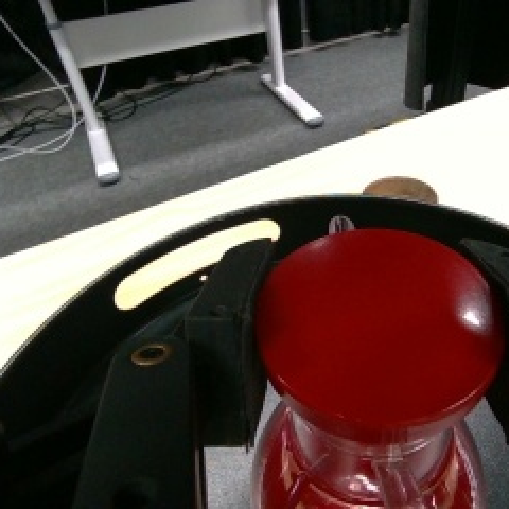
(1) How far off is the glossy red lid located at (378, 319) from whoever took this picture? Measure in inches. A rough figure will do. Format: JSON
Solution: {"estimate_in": 3}
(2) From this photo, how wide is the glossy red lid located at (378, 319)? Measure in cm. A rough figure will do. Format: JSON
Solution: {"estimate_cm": 4}
